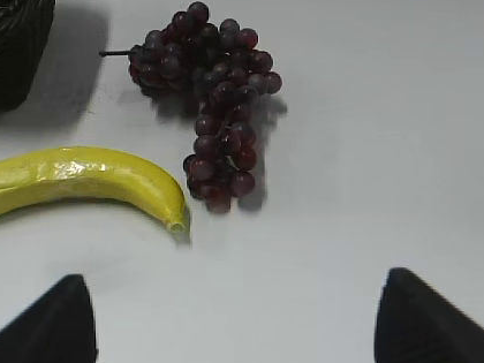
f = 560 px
side offset from the jaws to the yellow banana = Left: 12.5 centimeters
left/right shift for the grape @ [241, 181] = Right: 0.6 centimeters
jaw tips to the grape @ [241, 181] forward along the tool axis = 26.4 centimeters
